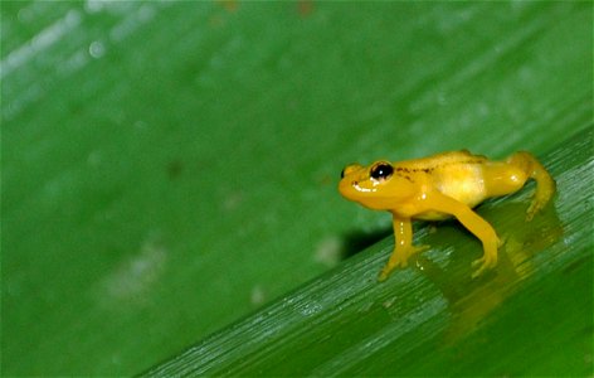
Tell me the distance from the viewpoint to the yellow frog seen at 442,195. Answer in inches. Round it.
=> around 6 inches
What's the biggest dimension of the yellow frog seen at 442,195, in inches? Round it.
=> around 1 inch
